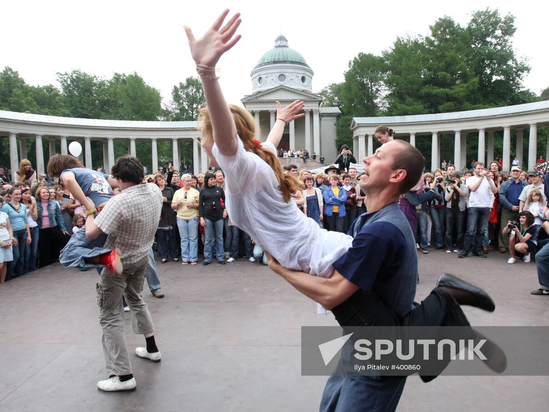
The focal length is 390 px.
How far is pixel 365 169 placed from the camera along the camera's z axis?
2.14 meters

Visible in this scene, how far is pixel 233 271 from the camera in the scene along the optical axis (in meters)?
8.65

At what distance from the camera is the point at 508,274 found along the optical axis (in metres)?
7.95

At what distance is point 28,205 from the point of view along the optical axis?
9.36 meters

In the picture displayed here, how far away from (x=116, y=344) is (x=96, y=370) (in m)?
0.71

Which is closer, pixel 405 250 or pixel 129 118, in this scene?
pixel 405 250

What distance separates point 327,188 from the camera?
10.5m

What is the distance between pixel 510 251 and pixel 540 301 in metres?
3.38

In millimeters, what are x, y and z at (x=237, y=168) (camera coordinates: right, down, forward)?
(-181, -182, 1894)

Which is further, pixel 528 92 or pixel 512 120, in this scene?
pixel 528 92

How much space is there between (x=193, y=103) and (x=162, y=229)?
219 feet

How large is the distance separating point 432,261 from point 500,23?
58.2 meters

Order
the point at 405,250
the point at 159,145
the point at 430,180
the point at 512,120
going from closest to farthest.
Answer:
the point at 405,250
the point at 430,180
the point at 512,120
the point at 159,145

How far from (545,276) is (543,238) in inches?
134

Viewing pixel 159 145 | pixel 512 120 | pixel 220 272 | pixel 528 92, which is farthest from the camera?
pixel 159 145

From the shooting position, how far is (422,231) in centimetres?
1047

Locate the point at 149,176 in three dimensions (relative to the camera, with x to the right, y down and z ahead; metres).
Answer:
(-3.23, -0.75, 10.11)

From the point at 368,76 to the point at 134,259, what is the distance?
5727 cm

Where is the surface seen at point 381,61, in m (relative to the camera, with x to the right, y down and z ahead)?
(15.09, -20.40, 55.19)

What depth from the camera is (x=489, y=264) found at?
29.1ft

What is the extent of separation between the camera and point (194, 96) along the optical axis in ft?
238

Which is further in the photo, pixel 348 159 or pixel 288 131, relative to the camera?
pixel 288 131

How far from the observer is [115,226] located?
3.64m
